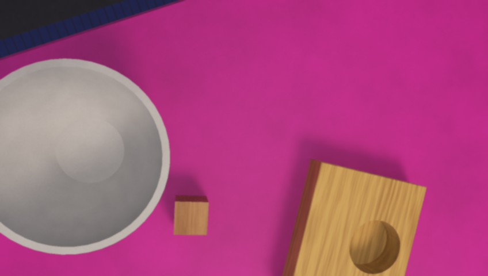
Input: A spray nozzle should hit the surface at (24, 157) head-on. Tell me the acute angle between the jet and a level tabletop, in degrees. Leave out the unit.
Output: 35
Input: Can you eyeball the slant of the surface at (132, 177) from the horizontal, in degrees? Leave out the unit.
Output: 52
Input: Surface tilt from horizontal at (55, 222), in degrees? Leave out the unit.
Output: 63
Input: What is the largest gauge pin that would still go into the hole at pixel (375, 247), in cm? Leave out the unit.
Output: 3.9
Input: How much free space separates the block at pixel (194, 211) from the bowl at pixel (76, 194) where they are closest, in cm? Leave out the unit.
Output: 2.0
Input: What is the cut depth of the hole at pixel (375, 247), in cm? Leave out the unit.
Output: 1.9
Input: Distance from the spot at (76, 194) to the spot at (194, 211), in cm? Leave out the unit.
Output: 7.9
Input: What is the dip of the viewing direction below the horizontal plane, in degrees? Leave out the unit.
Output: 80
